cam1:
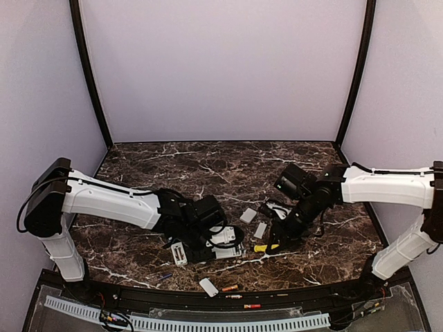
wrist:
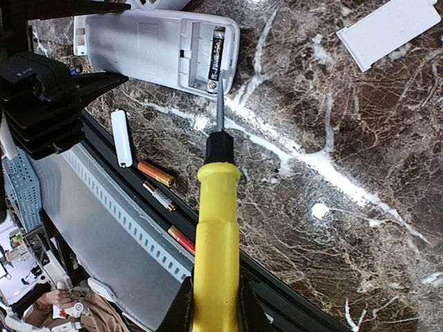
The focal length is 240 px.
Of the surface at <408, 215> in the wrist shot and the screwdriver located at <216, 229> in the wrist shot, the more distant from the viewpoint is the surface at <408, 215> in the wrist shot.
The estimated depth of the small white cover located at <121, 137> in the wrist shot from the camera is twenty-three centimetres.
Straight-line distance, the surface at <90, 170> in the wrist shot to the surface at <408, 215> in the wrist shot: thirty-six centimetres.
